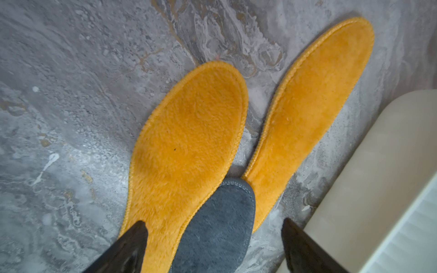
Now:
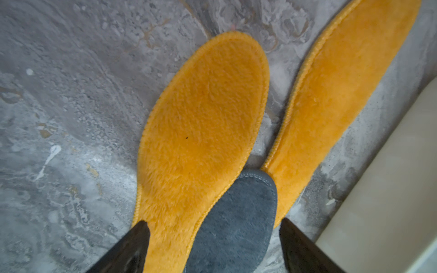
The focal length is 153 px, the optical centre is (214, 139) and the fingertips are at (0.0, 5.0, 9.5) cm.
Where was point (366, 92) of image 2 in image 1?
[332, 113]
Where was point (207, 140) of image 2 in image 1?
[193, 151]
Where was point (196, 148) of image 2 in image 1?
[183, 159]
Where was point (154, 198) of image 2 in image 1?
[143, 203]
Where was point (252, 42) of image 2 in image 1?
[232, 71]
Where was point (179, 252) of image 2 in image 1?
[165, 253]
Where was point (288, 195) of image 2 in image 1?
[266, 201]
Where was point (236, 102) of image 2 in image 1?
[219, 119]
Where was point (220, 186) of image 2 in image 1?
[203, 192]
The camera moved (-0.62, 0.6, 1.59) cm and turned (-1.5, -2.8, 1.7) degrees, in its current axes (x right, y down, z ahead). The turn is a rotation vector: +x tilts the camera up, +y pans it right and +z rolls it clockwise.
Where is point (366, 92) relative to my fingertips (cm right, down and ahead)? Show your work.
Match in image 1: (332, 113)
Lens distortion: small
With the camera's turn undone = (332, 113) rotated by (1.5, 2.8, -1.7) degrees = (344, 104)
Shift in x = 344 - 366 = -22 px
Pixels from centre = 344 - 214 = 130 px
Depth = (focal length * move right - pixels from centre * move ahead) / shift = (153 * (-0.62) - 130 * 1.59) / (-22) = (-94.86 - 206.7) / (-22) = -301.56 / (-22) = 13.7 cm
Right of the camera: about 13.6 cm
Down from the camera: about -4.0 cm
Offset = (right, down, depth) - fingertips = (13.6, -4.0, 13.7) - (0.0, 5.0, 9.5) = (13.6, -9.0, 4.2) cm
Between the fingers? no
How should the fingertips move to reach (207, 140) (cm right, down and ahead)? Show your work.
Match in image 1: (193, 151)
Lens distortion: small
With the camera's turn undone = (193, 151) rotated by (1.5, 2.8, -1.7) degrees = (201, 147)
Shift in y = 147 - 140 = 7 px, too small to triangulate
Estimated depth: about 11.3 cm
Right of the camera = (x - centre x) * depth / focal length = (207 - 214) * 11.3 / 153 = -0.5 cm
Down from the camera = (y - centre y) * depth / focal length = (140 - 139) * 11.3 / 153 = 0.1 cm
Offset = (right, down, depth) - fingertips = (-0.5, 0.1, 11.3) - (0.0, 5.0, 9.5) = (-0.5, -4.9, 1.8) cm
Between the fingers? no
